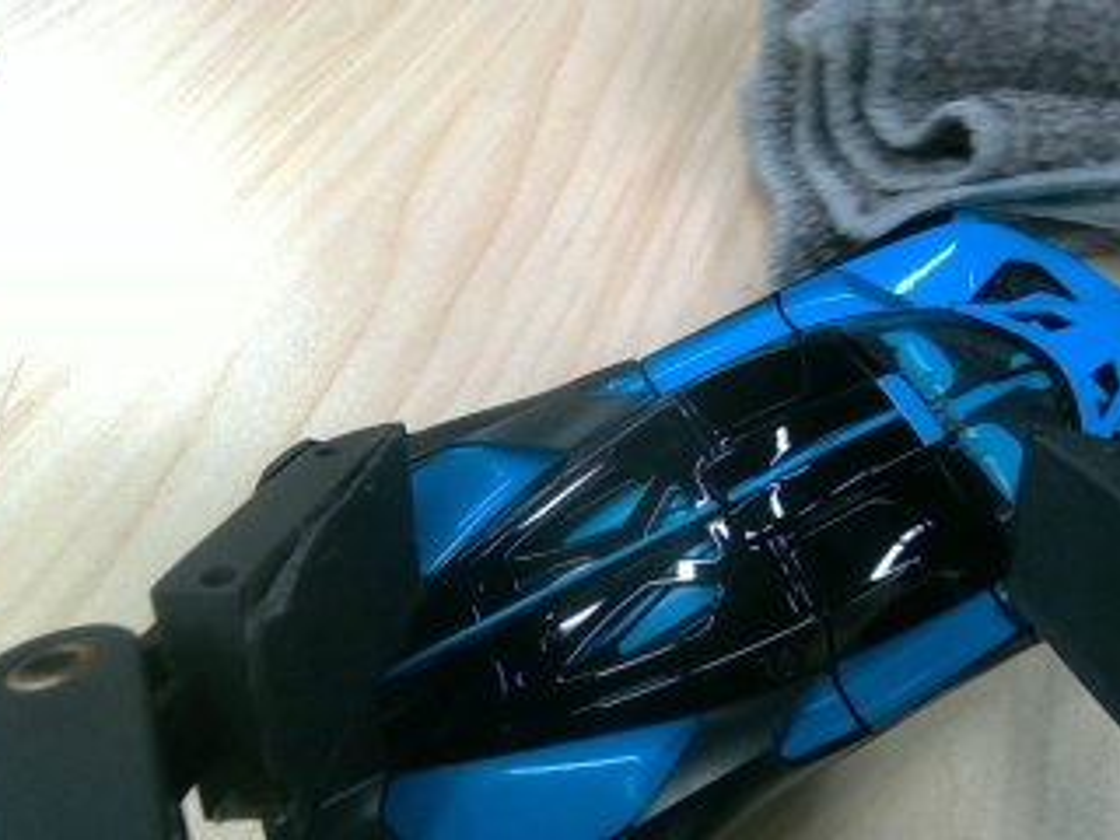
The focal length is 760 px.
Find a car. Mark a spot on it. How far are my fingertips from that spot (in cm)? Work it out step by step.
Where the fingertips would meet: pixel (702, 470), depth: about 11.4 cm
Car: pixel (712, 526), depth: about 10.3 cm
Forward = object depth - fingertip depth = 10.3 - 11.4 = -1.1 cm
Right of the fingertips: about 0.1 cm
Down from the fingertips: about 0.7 cm
Total distance = sqrt(forward^2 + right^2 + down^2) = sqrt((-1.1)^2 + 0.1^2 + 0.7^2) = 1.3 cm
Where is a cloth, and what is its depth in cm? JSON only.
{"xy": [1093, 117], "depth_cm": 14.0}
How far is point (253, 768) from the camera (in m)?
0.062
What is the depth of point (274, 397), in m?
0.145
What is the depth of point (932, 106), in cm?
15.2
